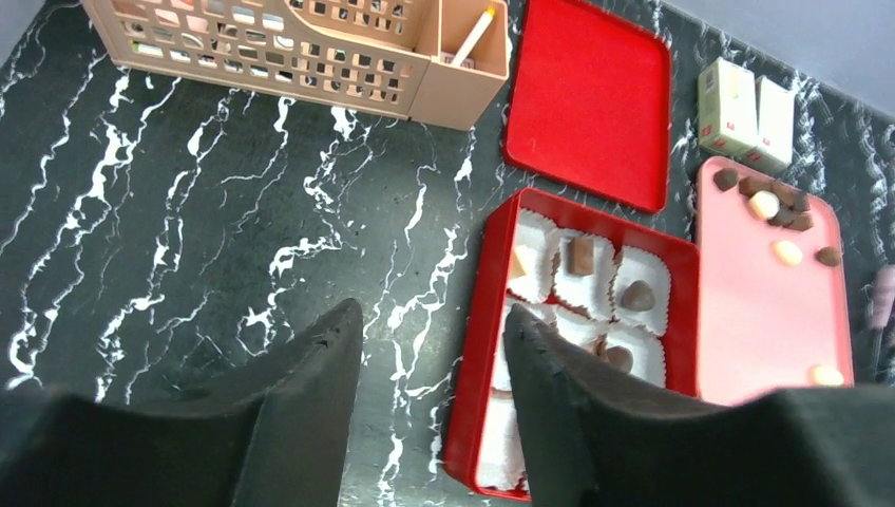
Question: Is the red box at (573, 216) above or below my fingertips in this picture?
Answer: above

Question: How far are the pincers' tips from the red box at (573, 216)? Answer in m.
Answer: 0.310 meters

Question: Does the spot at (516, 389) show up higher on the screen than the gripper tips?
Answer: no

